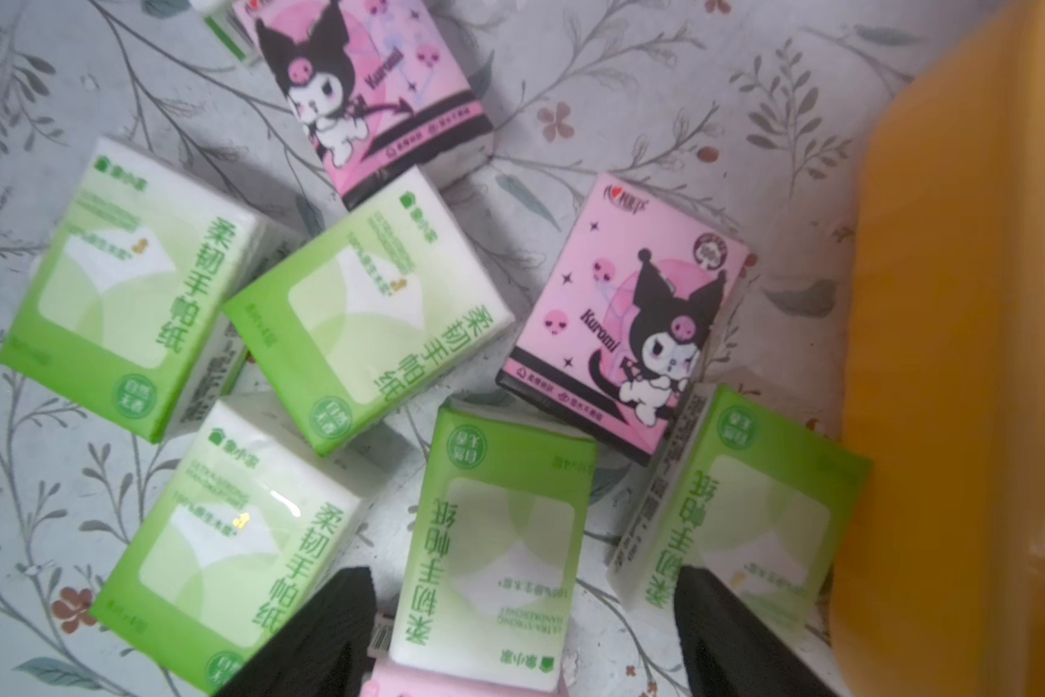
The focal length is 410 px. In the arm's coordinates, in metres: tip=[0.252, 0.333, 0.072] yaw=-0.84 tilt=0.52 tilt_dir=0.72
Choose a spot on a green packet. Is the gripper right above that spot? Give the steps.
Green packet: at (480, 624)
Spot straight below the gripper: (524, 546)
Offset right in the picture ≈ -0.013 m
Offset up in the picture ≈ -0.022 m
Picture right, in the arm's axes = (cos(yaw), sin(yaw)) = (cos(-0.84), sin(-0.84)) = (0.667, -0.745)
Picture up, in the arm's axes = (-sin(yaw), cos(yaw)) = (0.745, 0.667)
Move = offset right × picture right + offset up × picture up = -0.013 × (0.667, -0.745) + (-0.022) × (0.745, 0.667) = (-0.025, -0.005) m
New position = tip + move = (0.252, 0.333) + (-0.025, -0.005) = (0.227, 0.328) m
Length of the move = √((-0.025)² + (-0.005)²) = 0.025 m
Lined up (within 0.02 m)? 0.025 ≥ 0.02, so no
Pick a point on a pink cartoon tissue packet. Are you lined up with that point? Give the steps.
Pink cartoon tissue packet: at (607, 354)
Spot straight below the gripper: (524, 546)
Offset right in the picture ≈ 0.025 m
Offset up in the picture ≈ 0.054 m
Picture right, in the arm's axes = (cos(yaw), sin(yaw)) = (cos(-0.84), sin(-0.84)) = (0.667, -0.745)
Picture up, in the arm's axes = (-sin(yaw), cos(yaw)) = (0.745, 0.667)
Move = offset right × picture right + offset up × picture up = 0.025 × (0.667, -0.745) + 0.054 × (0.745, 0.667) = (0.057, 0.017) m
New position = tip + move = (0.252, 0.333) + (0.057, 0.017) = (0.309, 0.350) m
Length of the move = √(0.057² + 0.017²) = 0.059 m
Lined up (within 0.02 m)? 0.059 ≥ 0.02, so no
